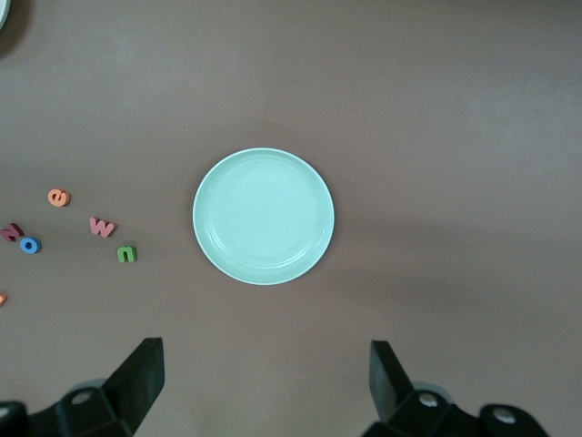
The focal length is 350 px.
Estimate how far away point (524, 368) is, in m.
0.579
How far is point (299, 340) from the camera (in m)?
0.569
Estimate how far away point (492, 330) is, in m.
0.564
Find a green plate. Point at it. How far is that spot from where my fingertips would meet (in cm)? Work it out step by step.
Where the fingertips would meet: pixel (270, 348), depth ≈ 16.4 cm
Green plate: pixel (265, 218), depth ≈ 51.9 cm
Ahead = object depth - fingertip depth = 51.9 - 16.4 = 35.5 cm
Right of the fingertips ≈ -3.1 cm
Down from the fingertips ≈ -6.3 cm
Distance = √(ahead² + right² + down²) = √(35.5² + (-3.1)² + (-6.3)²) = 36.2 cm
